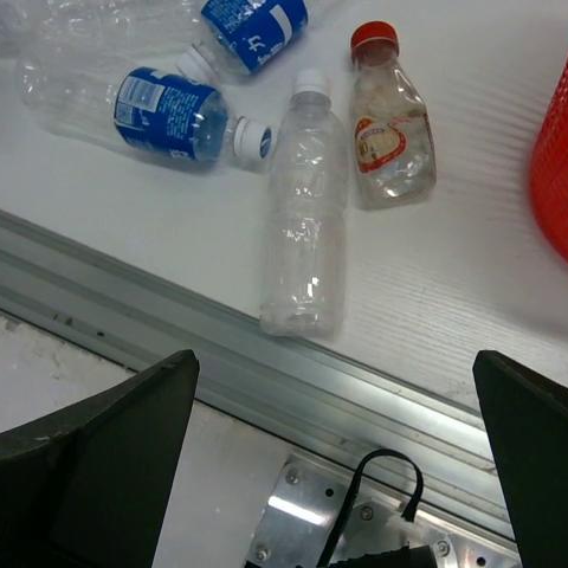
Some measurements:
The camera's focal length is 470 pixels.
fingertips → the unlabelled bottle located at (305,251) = 21 cm
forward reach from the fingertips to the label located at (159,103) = 26 cm
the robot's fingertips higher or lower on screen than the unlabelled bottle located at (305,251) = Lower
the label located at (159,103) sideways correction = Left by 13 cm
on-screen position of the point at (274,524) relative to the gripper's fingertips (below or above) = Below
